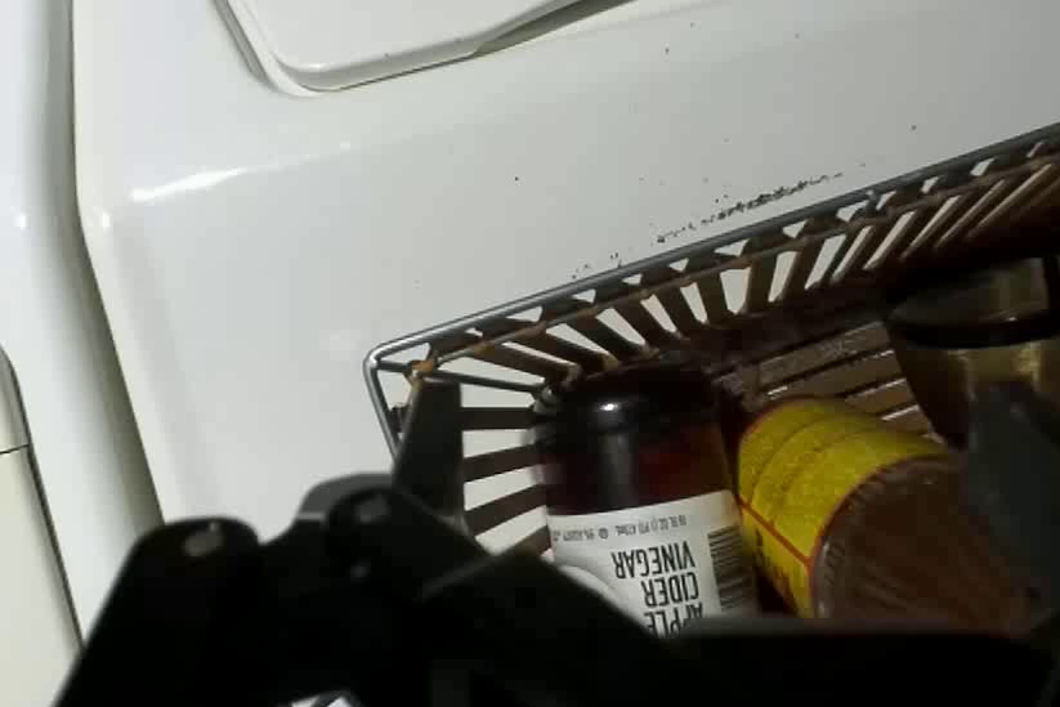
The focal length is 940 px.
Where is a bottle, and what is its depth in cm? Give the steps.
Location: (635, 470)
Edge pixels: (548, 521), (730, 483)
Span in pixels = sqrt((730 - 548)^2 + (521 - 483)^2) = 186 px
Actual span: about 6.6 cm
Distance from the camera = focal length * actual span / span in pixels = 940 * 6.6 / 186 = 33.4 cm
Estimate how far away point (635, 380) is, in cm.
34.4
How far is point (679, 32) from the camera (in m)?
0.383
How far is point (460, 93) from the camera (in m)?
0.383
